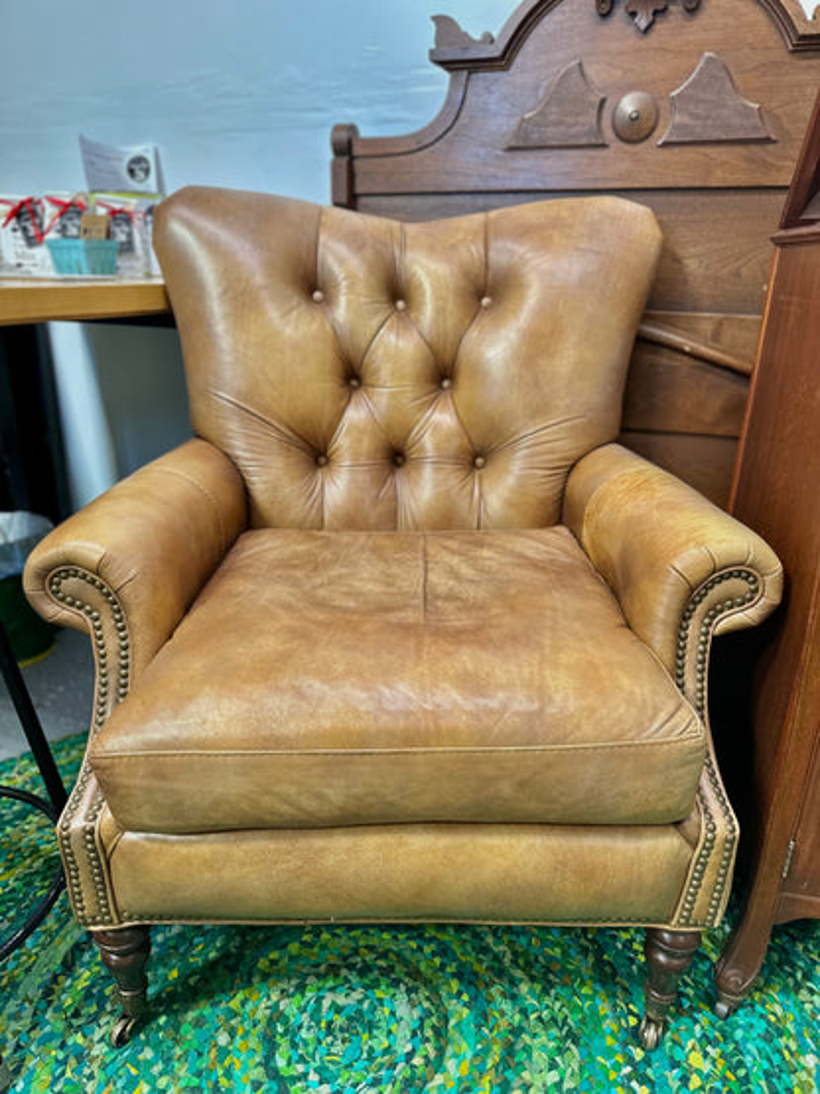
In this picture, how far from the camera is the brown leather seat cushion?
around 32.3 inches
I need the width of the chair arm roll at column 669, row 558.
around 5.9 inches
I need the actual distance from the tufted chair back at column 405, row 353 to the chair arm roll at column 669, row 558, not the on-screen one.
around 22.9 inches
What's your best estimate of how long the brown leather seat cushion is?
around 21.6 inches
